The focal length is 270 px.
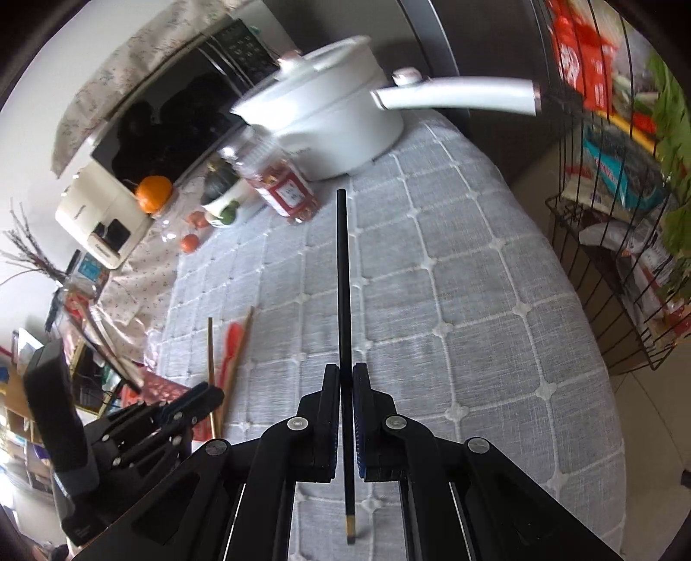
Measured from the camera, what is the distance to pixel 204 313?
1.235ft

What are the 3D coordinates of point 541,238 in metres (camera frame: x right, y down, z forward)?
(0.186, -0.063, 0.200)

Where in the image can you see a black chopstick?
(343, 276)

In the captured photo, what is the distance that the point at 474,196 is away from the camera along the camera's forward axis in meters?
0.251

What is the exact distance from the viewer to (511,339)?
0.179m

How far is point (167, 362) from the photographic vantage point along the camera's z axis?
0.375 meters

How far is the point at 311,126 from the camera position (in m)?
0.280

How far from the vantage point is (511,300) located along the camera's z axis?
192 millimetres

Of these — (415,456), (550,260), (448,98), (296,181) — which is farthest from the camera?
(296,181)

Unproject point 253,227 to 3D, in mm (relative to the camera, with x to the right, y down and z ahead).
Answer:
(-159, -131, 420)

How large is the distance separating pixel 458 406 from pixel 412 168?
0.948 ft

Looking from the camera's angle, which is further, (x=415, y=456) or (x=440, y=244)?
(x=440, y=244)

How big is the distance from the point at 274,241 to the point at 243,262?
6.2cm

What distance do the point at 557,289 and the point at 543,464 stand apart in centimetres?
14.0

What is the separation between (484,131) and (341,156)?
13.27 inches

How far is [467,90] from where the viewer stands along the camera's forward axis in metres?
0.198

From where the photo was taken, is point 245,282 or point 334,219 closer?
point 334,219

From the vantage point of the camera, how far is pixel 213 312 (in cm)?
36.5
